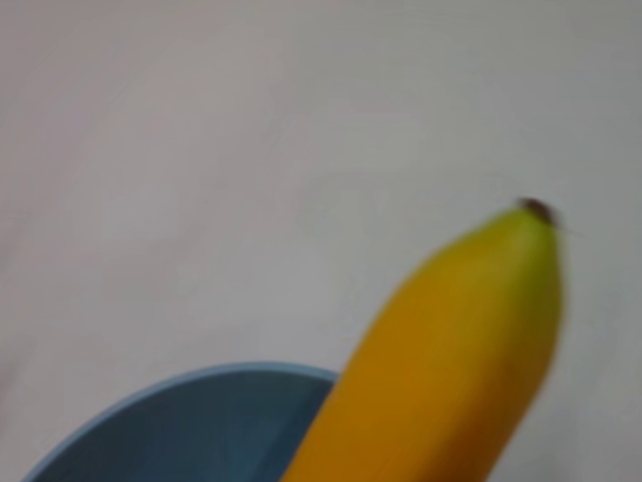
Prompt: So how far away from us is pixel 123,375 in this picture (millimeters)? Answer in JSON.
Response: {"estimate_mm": 312}

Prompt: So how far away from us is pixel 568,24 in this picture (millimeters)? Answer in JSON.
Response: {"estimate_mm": 388}

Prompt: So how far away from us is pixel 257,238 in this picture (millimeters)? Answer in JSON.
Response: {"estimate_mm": 343}

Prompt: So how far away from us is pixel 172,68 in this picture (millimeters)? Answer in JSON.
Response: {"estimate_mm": 447}

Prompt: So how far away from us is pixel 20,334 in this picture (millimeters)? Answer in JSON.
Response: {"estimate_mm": 340}

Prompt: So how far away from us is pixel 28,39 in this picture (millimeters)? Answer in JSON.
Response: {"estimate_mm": 508}

